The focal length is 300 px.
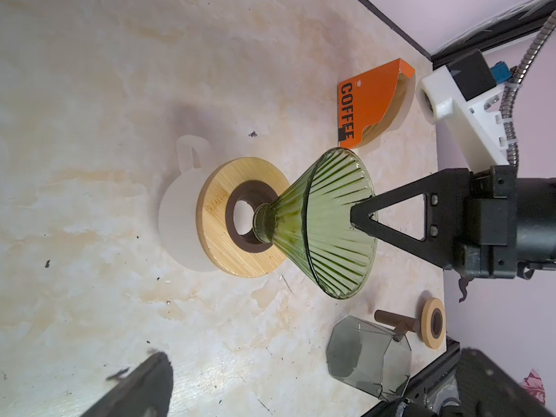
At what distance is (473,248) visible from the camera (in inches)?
6.84

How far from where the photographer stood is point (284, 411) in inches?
15.79

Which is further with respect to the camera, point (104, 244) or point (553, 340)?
point (553, 340)

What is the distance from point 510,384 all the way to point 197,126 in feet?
1.111

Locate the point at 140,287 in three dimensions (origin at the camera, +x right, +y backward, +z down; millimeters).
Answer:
(-128, -307, 69)

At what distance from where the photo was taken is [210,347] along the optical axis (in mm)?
345

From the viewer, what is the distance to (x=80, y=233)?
280mm

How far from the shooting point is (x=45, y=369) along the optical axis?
0.263 meters

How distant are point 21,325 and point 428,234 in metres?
0.314

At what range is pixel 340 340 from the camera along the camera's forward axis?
1.473 ft

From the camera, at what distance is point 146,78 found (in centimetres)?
31.7

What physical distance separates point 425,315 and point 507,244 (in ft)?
1.696

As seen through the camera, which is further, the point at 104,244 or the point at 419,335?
the point at 419,335

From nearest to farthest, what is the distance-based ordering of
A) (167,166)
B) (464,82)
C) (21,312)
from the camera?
(464,82)
(21,312)
(167,166)

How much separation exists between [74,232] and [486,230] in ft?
1.037

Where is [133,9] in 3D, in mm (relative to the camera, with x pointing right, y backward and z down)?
(-141, -312, -185)

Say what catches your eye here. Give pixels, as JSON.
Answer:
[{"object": "green ribbed glass dripper", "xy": [325, 218]}, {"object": "wooden ring", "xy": [222, 218]}, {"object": "white mug", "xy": [177, 218]}]

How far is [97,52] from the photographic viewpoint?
0.292 metres
